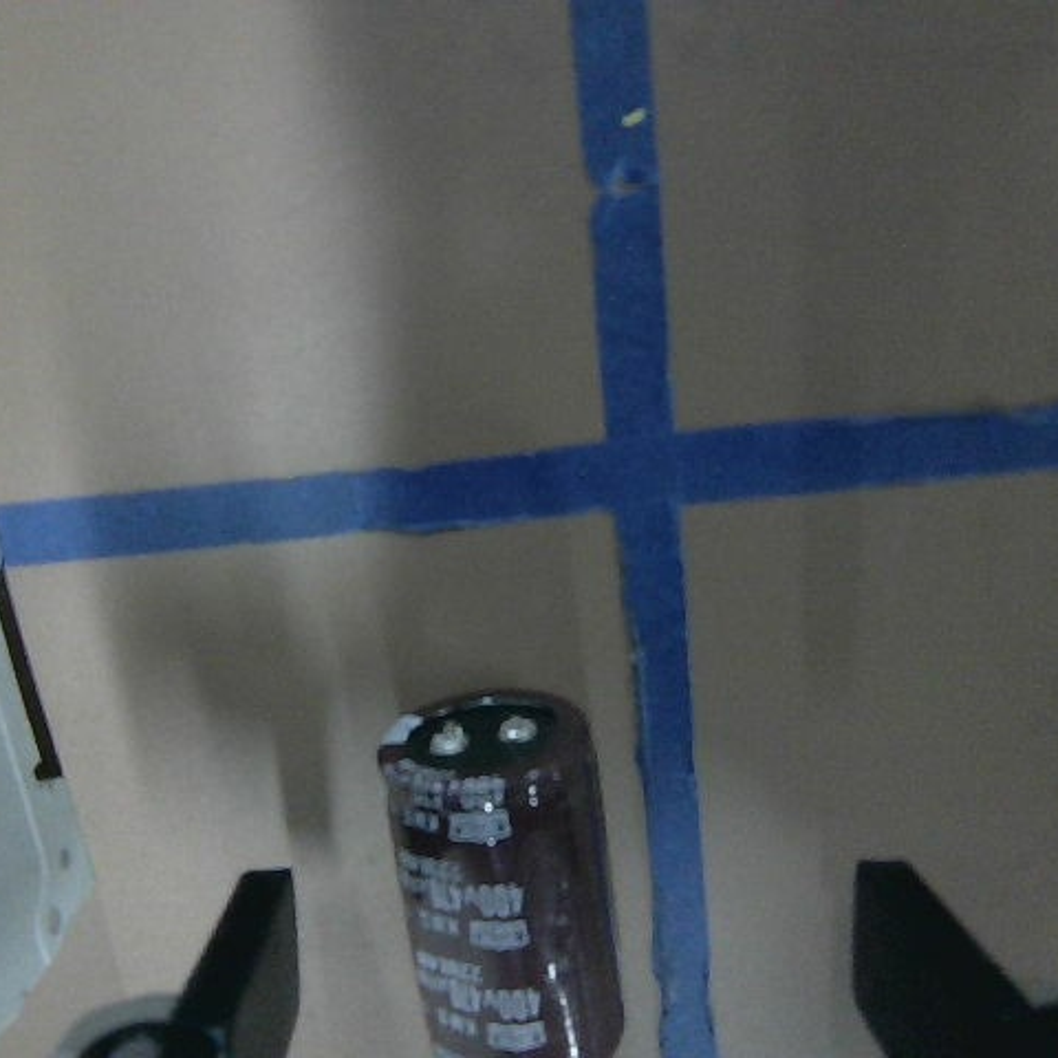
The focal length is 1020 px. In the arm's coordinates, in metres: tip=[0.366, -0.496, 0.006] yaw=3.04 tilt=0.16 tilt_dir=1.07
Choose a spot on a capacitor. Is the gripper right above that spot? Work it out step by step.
Capacitor: at (503, 884)
Spot straight below the gripper: (567, 898)
Gap right in the image ~ -0.009 m
Gap up in the image ~ 0.016 m
Image right, in the arm's axes = (cos(yaw), sin(yaw)) = (cos(3.04), sin(3.04)) = (-0.995, 0.101)
Image up, in the arm's axes = (-sin(yaw), cos(yaw)) = (-0.101, -0.995)
Move = gap right * image right + gap up * image up = -0.009 * (-0.995, 0.101) + 0.016 * (-0.101, -0.995) = (0.007, -0.017) m
Target = tip + move = (0.366, -0.496) + (0.007, -0.017) = (0.373, -0.513) m
Distance to move = sqrt(0.007**2 + (-0.017)**2) = 0.018 m
Lined up (within 0.02 m)? 0.018 < 0.02, so yes
